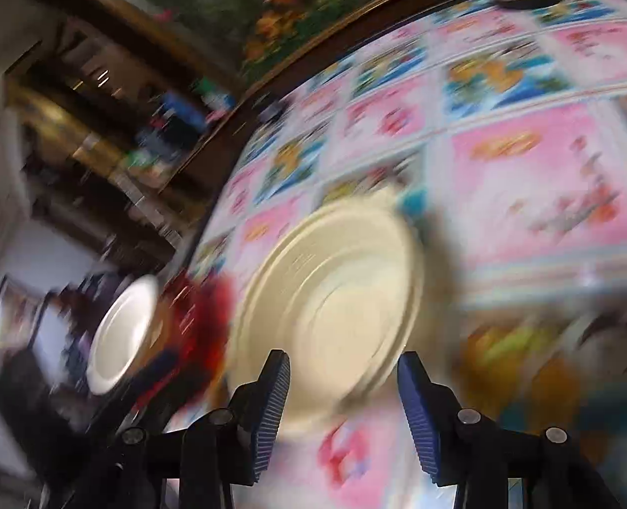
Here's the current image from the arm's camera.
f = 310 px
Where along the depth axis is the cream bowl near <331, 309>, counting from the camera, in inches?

8.6 inches.

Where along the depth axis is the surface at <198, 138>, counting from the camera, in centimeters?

167.4 centimeters.

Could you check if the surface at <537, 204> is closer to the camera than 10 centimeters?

Nope.

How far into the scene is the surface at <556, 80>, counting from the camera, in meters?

0.172 meters.

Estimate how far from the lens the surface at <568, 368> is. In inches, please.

3.9 inches.

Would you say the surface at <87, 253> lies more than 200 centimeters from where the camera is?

Yep.

